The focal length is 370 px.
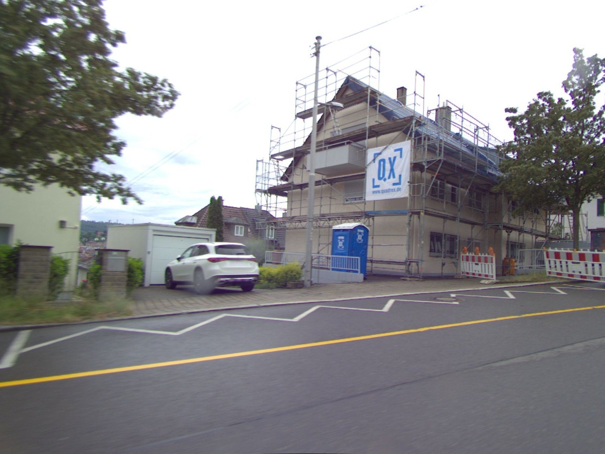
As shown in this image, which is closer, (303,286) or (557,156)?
(303,286)

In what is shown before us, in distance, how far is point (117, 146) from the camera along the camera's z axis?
741 centimetres

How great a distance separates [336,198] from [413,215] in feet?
16.0

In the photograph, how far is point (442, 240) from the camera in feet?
65.2

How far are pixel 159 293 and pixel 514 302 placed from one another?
9.80 meters

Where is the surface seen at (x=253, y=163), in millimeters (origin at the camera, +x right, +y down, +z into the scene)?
(-3303, -4174, 25448)

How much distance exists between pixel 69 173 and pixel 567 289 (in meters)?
12.6

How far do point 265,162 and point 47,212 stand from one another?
14834 millimetres

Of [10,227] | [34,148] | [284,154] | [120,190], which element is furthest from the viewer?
[284,154]

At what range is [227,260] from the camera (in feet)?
37.8

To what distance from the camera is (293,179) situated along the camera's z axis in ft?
78.8

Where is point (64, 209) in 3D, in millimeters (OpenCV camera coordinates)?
(-8381, -601, 13337)

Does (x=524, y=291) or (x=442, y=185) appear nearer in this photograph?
(x=524, y=291)

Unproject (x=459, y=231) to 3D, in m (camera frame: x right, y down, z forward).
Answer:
(8.94, 0.25, 21.01)

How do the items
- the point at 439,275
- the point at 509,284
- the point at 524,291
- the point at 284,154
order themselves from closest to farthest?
the point at 524,291
the point at 509,284
the point at 439,275
the point at 284,154

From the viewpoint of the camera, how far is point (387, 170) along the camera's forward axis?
666 inches

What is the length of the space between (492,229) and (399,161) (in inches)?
370

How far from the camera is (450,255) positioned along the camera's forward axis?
20349mm

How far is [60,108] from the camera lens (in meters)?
5.18

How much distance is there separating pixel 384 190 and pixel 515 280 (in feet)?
21.9

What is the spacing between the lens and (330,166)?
2026cm

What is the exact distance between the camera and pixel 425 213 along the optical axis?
18.5 metres

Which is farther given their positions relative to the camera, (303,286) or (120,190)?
(303,286)
